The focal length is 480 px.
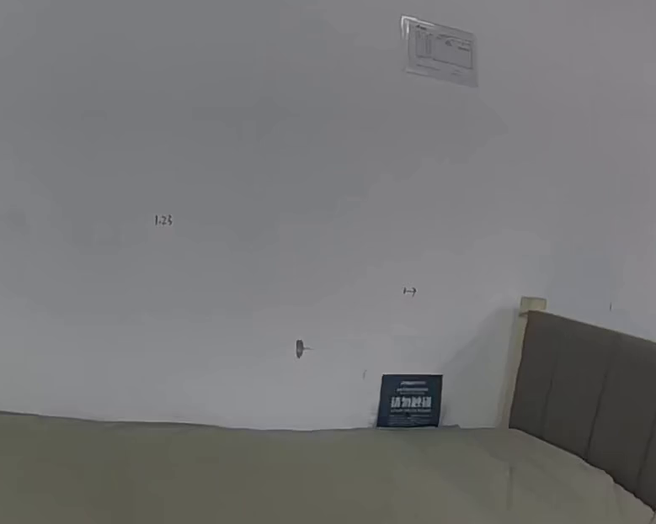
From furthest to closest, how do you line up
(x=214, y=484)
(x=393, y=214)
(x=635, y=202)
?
(x=635, y=202), (x=393, y=214), (x=214, y=484)

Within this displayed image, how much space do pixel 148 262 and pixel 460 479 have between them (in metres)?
0.81

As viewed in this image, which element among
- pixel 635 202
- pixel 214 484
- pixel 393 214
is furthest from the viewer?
pixel 635 202

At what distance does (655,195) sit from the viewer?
1416 mm

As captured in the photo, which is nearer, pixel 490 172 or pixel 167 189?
pixel 167 189

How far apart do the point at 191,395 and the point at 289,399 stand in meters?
0.24

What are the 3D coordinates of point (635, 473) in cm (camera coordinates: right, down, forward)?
(59.6, 36.9, 73.3)

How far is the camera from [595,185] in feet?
4.41

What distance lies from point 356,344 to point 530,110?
826 millimetres

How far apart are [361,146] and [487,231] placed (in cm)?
40.5

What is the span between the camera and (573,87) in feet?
4.32

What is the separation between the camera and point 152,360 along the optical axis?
1.04m

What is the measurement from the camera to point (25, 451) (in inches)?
28.73

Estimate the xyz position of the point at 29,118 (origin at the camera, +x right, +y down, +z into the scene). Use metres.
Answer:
(-0.677, -0.358, 0.941)

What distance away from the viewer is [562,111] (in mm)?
1307

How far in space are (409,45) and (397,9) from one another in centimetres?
10.6

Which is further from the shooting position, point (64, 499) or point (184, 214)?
point (184, 214)

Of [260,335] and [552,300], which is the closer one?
[260,335]

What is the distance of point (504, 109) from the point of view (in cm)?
125.6

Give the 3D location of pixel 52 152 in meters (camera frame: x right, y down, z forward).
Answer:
(-0.620, -0.268, 0.960)

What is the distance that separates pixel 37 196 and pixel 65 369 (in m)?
0.42

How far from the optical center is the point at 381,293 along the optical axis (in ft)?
3.87

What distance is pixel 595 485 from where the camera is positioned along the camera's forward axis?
76.0cm
